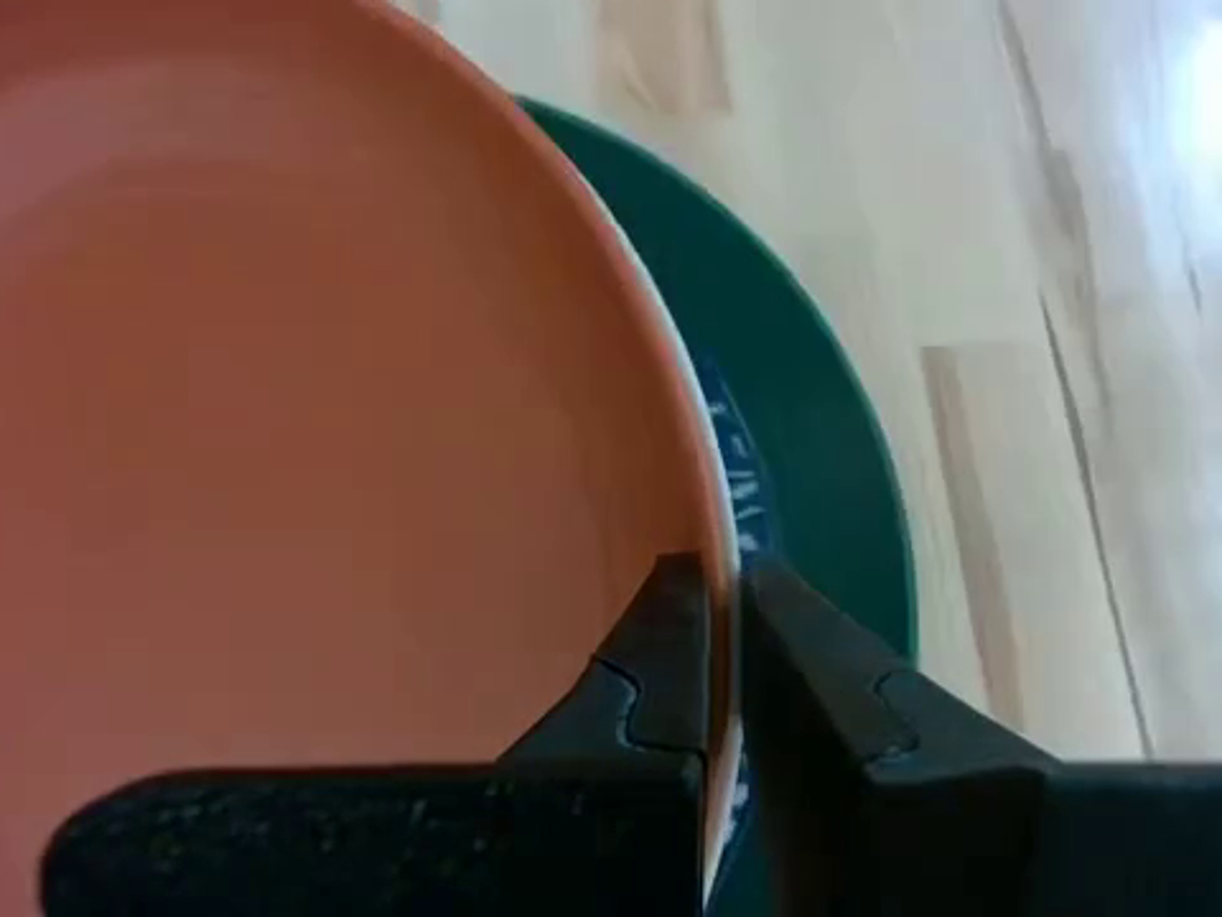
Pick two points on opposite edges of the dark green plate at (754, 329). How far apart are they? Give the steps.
Actual size ≈ 13.5 cm
Edges: (638, 148), (913, 636)
Apparent size = √((913 - 638)² + (636 - 148)²) = 560 px
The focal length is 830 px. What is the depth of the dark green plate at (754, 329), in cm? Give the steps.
Depth = focal length × actual size / apparent size = 830 × 13.5 / 560 = 20.0 cm
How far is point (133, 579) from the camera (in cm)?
13.4
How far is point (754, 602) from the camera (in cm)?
9.0
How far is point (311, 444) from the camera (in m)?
0.130
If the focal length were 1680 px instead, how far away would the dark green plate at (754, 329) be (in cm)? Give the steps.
Depth = focal length × actual size / apparent size = 1680 × 13.5 / 560 = 40.5 cm
